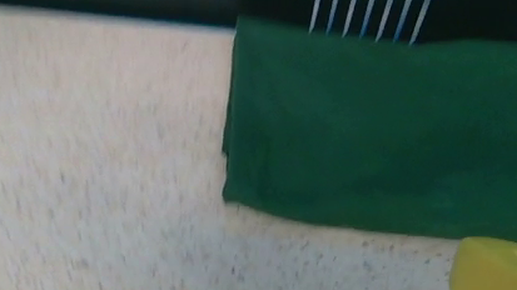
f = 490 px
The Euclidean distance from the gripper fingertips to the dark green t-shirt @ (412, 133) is 13.5 inches.
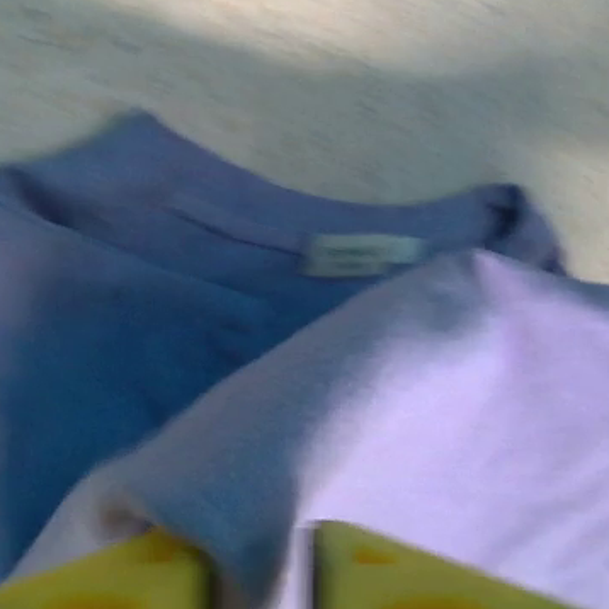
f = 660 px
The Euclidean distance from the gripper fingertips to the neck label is 6.5 inches.
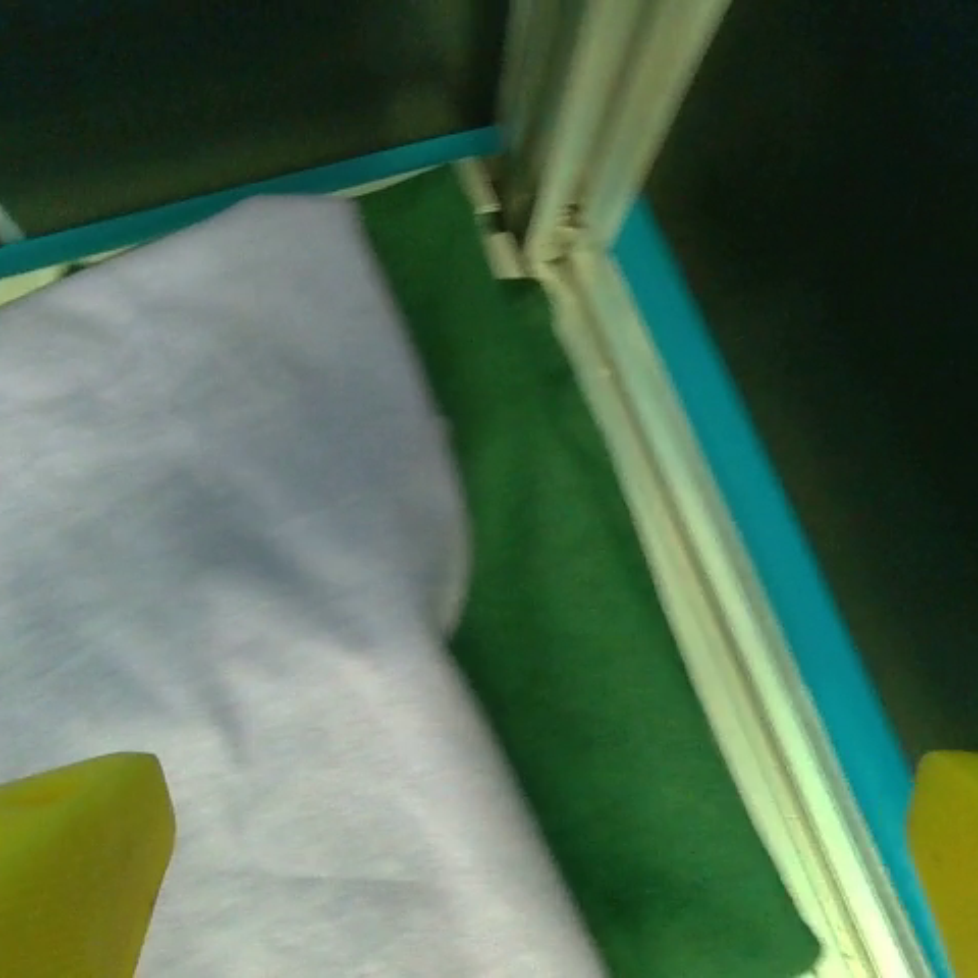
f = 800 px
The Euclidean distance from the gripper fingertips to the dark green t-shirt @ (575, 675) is 4.0 inches.
